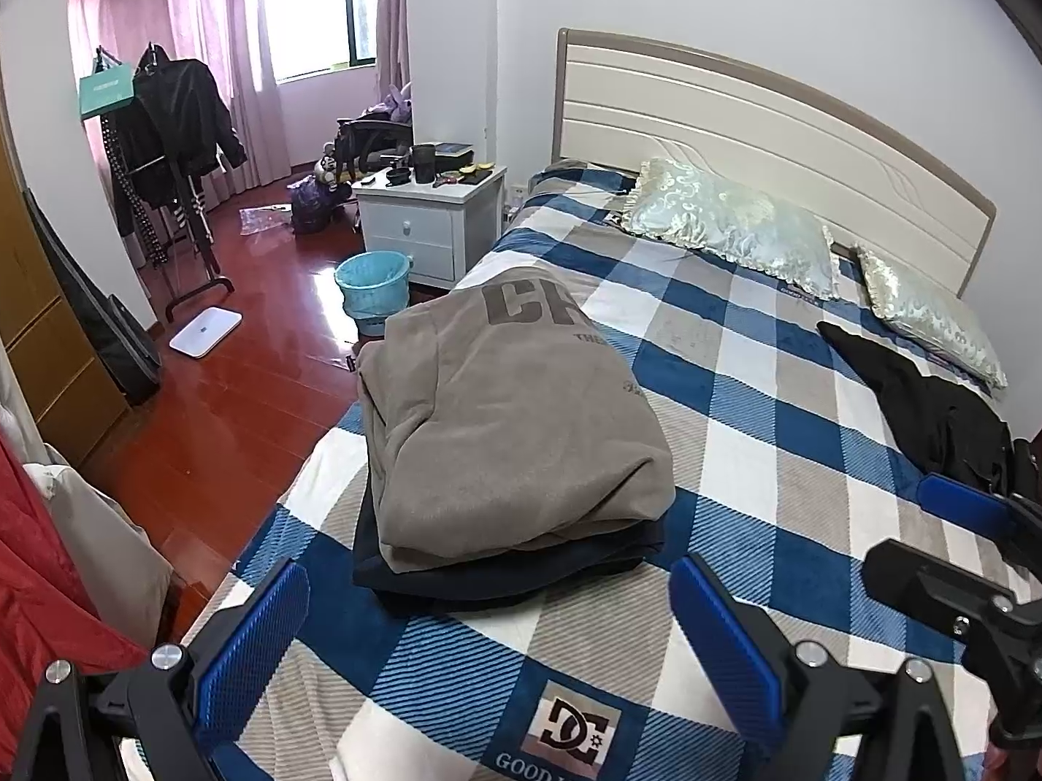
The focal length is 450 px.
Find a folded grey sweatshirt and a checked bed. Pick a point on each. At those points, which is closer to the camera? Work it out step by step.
Folded grey sweatshirt: at (505, 424), depth ≈ 35.8 cm
Checked bed: at (768, 438), depth ≈ 69.3 cm
Comparison: 35.8 < 69.3
Closer to the camera: folded grey sweatshirt
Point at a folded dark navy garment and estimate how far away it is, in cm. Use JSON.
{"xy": [497, 576], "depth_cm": 38.7}
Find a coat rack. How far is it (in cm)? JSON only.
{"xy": [176, 180], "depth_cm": 138.4}
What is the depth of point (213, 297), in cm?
186.5
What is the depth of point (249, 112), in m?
2.504
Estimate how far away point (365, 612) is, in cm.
48.0
